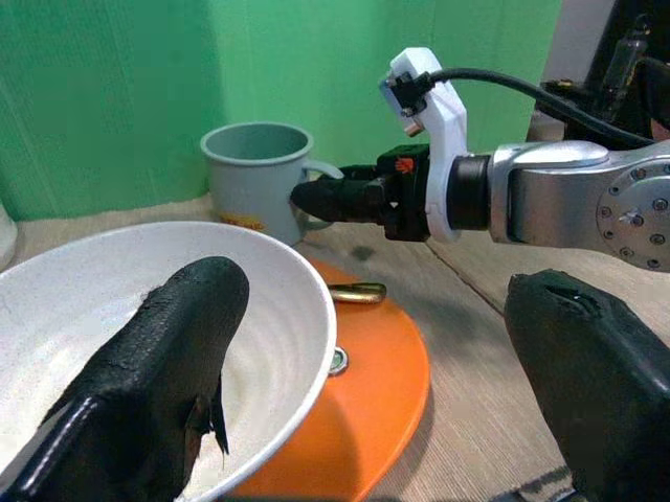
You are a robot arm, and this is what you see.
| lens-to-spot at [182, 70] distance | 14.0 inches |
| 3D dist the spot at [531, 59] to the spot at [486, 217] | 13.4 inches |
| distance the spot at [182, 70] to the spot at [94, 219] | 6.1 inches |
| the spot at [197, 409] or the spot at [486, 217] farther away | The spot at [486, 217] |
| proximity winner the spot at [392, 173] vs the spot at [531, 59] | The spot at [392, 173] |
